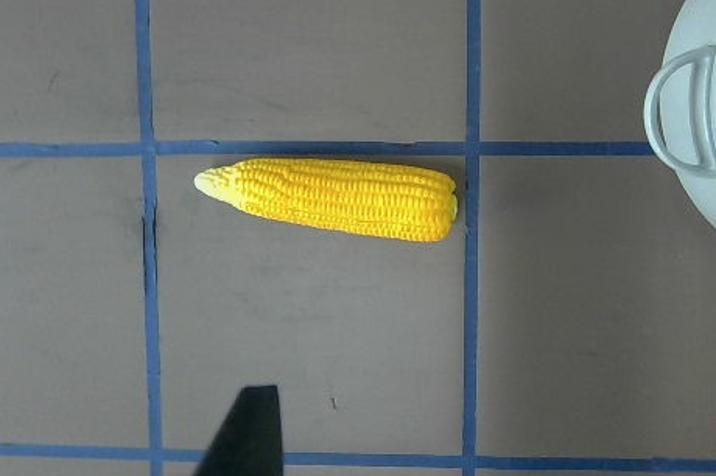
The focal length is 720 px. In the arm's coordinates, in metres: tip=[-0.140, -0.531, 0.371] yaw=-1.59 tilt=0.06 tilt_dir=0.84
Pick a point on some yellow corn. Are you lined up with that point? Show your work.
Yellow corn: pixel (394, 201)
Spot straight below the gripper: (479, 186)
Offset right in the picture ≈ -0.058 m
Offset up in the picture ≈ -0.004 m
Picture right, in the arm's axes = (cos(yaw), sin(yaw)) = (cos(-1.59), sin(-1.59)) = (-0.019, -1.000)
Picture up, in the arm's axes = (-sin(yaw), cos(yaw)) = (1.000, -0.019)
Move = offset right × picture right + offset up × picture up = -0.058 × (-0.019, -1.000) + (-0.004) × (1.000, -0.019) = (-0.003, 0.058) m
Goal = tip + move = (-0.140, -0.531) + (-0.003, 0.058) = (-0.143, -0.473) m
Length of the move = √((-0.003)² + 0.058²) = 0.058 m
Lined up (within 0.02 m)? 0.058 ≥ 0.02, so no
